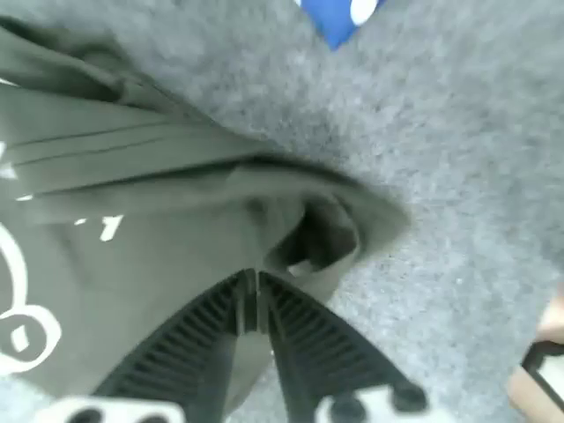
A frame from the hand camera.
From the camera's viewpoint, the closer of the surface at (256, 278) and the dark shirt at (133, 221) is the surface at (256, 278).
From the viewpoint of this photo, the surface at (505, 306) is 18.6 cm away.
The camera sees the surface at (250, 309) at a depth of 12.1 cm.
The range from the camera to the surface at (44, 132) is 14.4 cm.
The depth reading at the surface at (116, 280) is 17.9 cm.
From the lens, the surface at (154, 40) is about 16.4 cm away.
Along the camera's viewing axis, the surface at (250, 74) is 16.6 cm out.
